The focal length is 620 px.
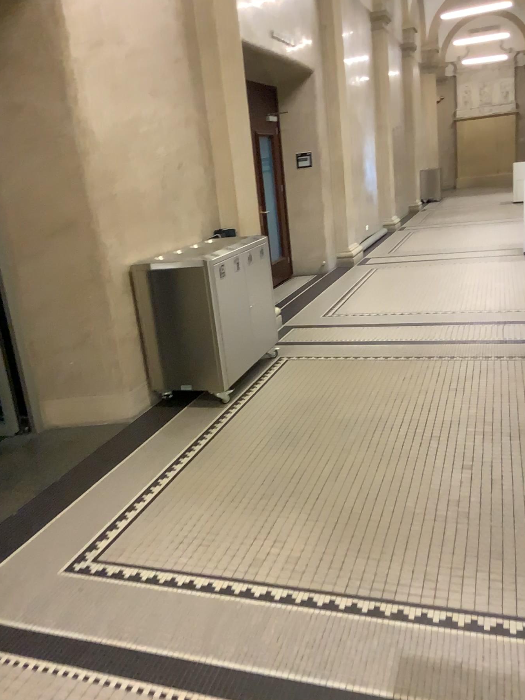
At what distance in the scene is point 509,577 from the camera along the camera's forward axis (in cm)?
226

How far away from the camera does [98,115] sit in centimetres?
387

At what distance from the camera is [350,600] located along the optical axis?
222cm

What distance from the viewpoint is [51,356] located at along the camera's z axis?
4.08 metres

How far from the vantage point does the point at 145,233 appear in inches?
173

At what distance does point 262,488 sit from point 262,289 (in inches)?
81.0

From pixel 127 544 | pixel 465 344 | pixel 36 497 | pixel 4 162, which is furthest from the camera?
pixel 465 344

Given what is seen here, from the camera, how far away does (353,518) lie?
8.98 ft

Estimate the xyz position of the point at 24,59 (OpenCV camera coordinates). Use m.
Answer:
(-1.37, -1.67, 3.56)

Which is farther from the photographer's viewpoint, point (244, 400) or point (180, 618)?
point (244, 400)

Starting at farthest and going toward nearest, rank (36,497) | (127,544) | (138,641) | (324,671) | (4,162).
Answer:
(4,162) → (36,497) → (127,544) → (138,641) → (324,671)

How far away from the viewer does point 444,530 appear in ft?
8.47

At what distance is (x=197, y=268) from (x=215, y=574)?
82.3 inches

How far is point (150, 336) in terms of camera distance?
4182mm

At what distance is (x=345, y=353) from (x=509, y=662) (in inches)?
125

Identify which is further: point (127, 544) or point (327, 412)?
point (327, 412)

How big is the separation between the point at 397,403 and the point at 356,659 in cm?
212

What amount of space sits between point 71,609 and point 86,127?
270 cm

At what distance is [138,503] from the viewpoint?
3064 millimetres

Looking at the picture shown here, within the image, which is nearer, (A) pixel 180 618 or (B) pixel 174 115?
(A) pixel 180 618

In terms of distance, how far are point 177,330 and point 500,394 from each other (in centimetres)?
210

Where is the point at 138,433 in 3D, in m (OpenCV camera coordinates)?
(-0.77, 0.52, 3.92)

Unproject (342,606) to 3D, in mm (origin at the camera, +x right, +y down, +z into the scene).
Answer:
(278, 896, 2199)
